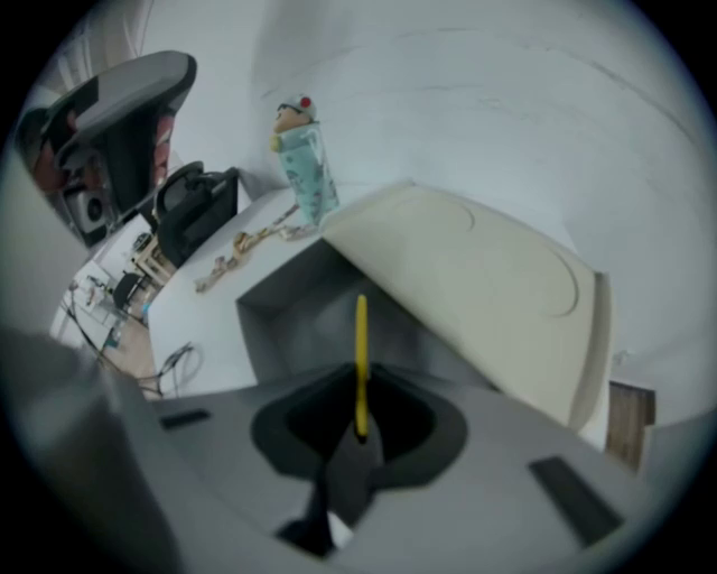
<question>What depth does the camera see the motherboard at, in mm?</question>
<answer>No motherboard in view</answer>
<question>Locate the open box and estimate the distance from the camera (mm).</question>
<answer>(294,316), 183 millimetres</answer>
<question>What's the camera's distance to the thin yellow stick, in mm?</question>
<answer>108</answer>
